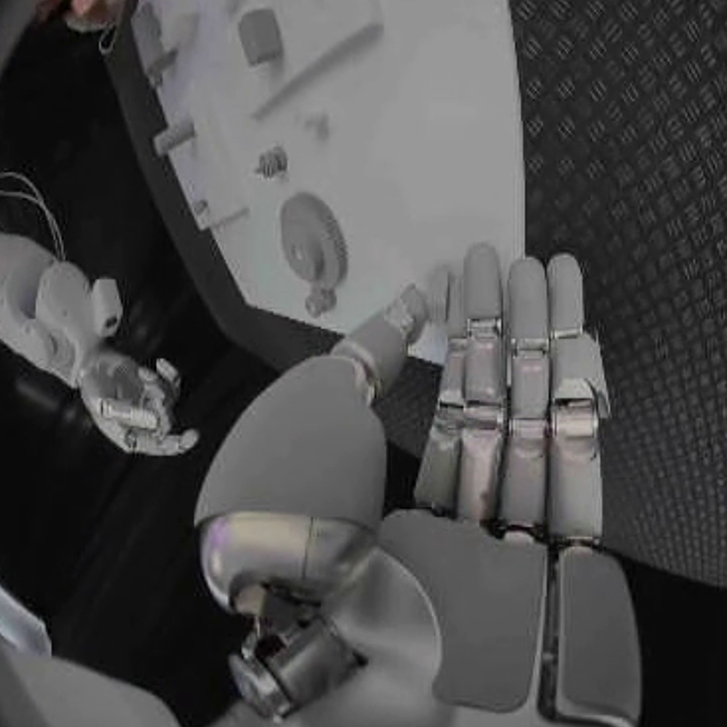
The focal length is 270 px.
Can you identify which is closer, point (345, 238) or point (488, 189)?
point (488, 189)

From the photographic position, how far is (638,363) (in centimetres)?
9.3

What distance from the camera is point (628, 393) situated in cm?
10.5

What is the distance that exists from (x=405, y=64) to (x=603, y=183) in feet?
0.301

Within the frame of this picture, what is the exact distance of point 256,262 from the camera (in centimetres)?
28.4

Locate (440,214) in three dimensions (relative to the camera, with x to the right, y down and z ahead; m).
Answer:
(0.037, -0.060, 0.124)

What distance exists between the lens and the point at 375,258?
169mm

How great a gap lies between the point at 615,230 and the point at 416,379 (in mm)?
167

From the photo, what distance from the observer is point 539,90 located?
0.220ft

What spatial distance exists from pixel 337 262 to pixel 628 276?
0.556 feet

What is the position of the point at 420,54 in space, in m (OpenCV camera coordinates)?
(0.019, -0.102, 0.082)

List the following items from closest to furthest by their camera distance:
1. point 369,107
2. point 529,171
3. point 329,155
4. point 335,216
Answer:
point 529,171 → point 369,107 → point 329,155 → point 335,216

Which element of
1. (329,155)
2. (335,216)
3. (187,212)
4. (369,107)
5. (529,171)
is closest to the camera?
(529,171)

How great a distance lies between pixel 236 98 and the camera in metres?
0.147

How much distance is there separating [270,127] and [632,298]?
22.5cm

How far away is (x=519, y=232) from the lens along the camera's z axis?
10.3 centimetres

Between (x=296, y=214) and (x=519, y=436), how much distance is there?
0.561 feet

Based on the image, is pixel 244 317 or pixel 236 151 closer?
pixel 236 151

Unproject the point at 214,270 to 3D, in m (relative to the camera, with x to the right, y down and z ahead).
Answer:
(-0.255, -0.124, 0.418)

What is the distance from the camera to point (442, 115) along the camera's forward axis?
0.308ft

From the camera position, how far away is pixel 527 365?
0.087 m

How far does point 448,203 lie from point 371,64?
0.215 feet

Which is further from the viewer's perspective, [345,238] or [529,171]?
[345,238]
